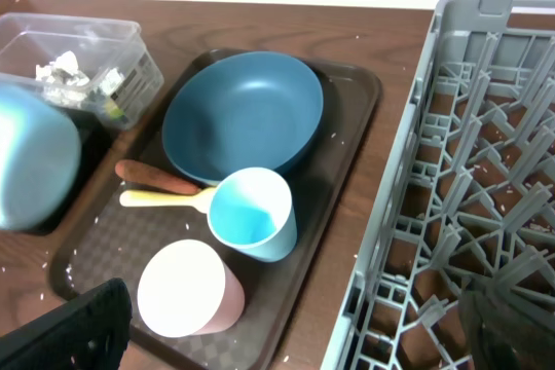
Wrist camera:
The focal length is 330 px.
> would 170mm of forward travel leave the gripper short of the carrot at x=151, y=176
Yes
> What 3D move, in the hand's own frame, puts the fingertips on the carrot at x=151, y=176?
It's 0.171m to the left, 0.092m down and 0.307m forward.
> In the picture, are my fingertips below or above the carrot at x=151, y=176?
The fingertips appear below the carrot at x=151, y=176 in the picture.
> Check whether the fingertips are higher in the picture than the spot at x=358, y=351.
Yes.
